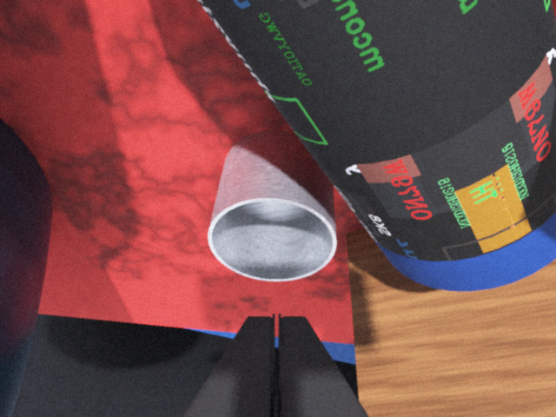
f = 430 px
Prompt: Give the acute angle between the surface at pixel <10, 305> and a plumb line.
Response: 11°

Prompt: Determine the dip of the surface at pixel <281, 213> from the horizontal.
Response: 0°

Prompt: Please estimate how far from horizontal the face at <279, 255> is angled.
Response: 90°

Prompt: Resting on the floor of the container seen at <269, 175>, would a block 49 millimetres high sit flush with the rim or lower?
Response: no

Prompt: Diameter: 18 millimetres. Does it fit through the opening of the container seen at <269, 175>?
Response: yes

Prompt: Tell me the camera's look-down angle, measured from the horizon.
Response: 44°

